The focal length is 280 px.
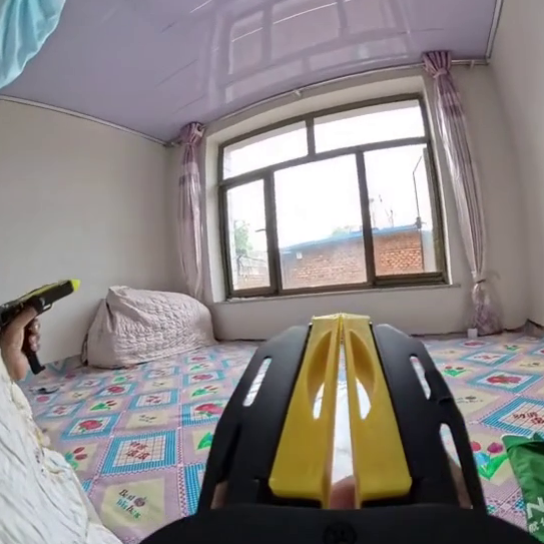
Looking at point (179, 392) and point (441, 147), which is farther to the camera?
point (441, 147)

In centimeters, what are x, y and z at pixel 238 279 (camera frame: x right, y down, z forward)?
(-36.6, 7.1, 314.0)

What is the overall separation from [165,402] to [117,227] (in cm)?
214.6

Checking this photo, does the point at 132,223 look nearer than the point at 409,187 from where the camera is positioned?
No

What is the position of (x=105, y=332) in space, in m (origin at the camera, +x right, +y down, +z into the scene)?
(-1.395, 0.427, 2.145)

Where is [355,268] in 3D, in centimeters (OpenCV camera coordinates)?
(75.3, -3.9, 250.8)

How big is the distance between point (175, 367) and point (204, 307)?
3.383ft

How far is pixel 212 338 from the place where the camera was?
2.86m

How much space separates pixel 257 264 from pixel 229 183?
3.272 feet

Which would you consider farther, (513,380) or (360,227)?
(360,227)

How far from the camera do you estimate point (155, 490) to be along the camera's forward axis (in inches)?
22.27

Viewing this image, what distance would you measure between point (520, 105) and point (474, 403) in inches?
80.36

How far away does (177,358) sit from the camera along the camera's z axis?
7.464 ft

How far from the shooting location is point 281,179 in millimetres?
2900

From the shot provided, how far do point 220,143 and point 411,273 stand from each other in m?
2.60

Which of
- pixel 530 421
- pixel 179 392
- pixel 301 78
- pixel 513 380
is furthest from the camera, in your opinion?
pixel 301 78

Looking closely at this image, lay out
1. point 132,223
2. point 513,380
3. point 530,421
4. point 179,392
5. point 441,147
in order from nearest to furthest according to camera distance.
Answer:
1. point 530,421
2. point 513,380
3. point 179,392
4. point 441,147
5. point 132,223

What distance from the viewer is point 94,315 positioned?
2.44 meters

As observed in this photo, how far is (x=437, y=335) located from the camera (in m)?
1.91

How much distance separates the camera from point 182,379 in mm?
1622

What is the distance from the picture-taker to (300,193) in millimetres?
2794

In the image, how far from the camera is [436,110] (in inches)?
76.35

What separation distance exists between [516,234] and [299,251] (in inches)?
76.92
